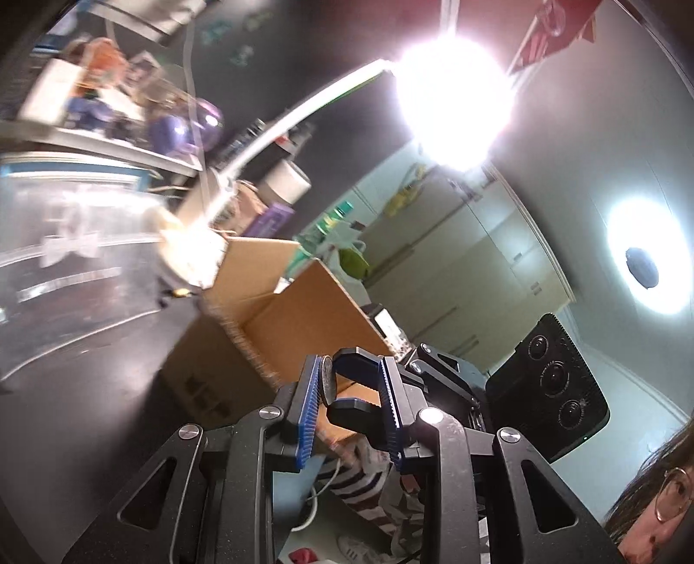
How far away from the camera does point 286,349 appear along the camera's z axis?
1.138 ft

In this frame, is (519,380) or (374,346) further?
(374,346)

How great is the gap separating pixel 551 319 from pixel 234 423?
273mm

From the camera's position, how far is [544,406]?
0.12m

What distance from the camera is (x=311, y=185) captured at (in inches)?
23.59

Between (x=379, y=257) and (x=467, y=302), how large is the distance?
3.601 ft

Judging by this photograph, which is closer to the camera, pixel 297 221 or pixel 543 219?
pixel 297 221

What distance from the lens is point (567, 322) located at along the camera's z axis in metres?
2.47

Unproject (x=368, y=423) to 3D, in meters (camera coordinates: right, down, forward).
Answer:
(0.009, 0.052, 0.100)

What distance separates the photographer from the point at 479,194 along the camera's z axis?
2469 millimetres

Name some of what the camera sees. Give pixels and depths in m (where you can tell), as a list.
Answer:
- open box [304, 313]: 0.334 m
- dark tabletop [86, 391]
- cardboard box [278, 313]: 0.341 m
- dark disc [328, 378]

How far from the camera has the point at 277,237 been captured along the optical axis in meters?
0.65

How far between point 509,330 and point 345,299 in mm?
3008

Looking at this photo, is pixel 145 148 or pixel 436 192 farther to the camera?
pixel 436 192

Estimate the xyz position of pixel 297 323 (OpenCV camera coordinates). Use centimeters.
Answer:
(-6.1, 3.5, 33.8)

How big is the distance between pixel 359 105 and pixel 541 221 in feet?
9.37

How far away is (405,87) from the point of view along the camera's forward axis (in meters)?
0.31

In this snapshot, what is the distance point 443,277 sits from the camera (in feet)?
8.98
